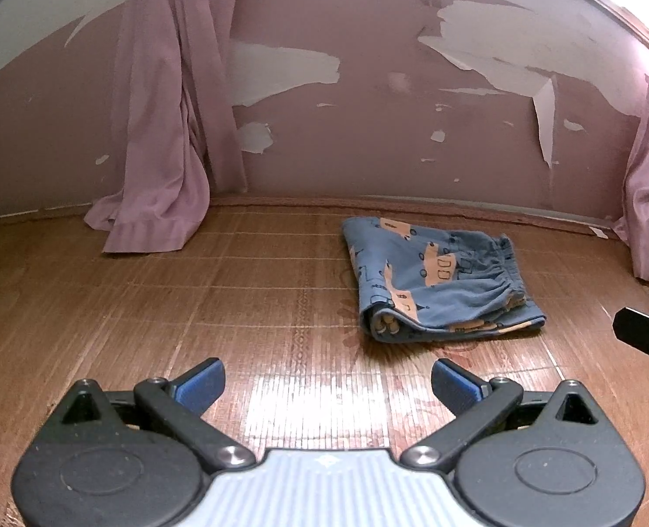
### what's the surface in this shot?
Shiny brown slatted mat

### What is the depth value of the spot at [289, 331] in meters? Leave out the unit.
0.301

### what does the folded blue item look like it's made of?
It looks like soft fabric, with an elastic gathered edge.

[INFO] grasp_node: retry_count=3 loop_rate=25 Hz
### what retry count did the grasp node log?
3 retries

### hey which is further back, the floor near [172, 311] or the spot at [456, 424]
floor near [172, 311]

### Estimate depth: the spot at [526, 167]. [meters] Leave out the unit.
0.580

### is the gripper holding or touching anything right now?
No, the jaws are open and empty.

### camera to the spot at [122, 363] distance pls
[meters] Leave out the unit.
0.247

